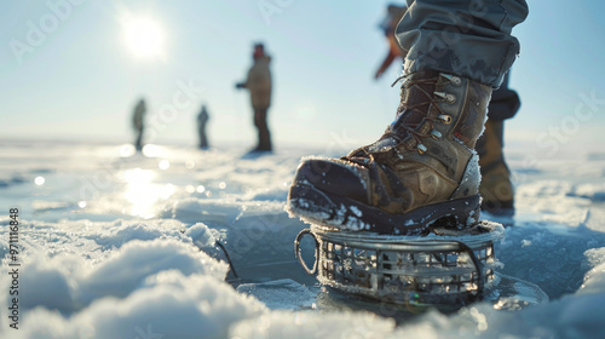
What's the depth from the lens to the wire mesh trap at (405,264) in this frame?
about 0.779 m
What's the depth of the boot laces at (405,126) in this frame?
about 0.919 m
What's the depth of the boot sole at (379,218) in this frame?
about 0.833 m
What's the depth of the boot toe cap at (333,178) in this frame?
about 0.831 m
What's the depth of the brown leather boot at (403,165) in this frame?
about 0.887 m
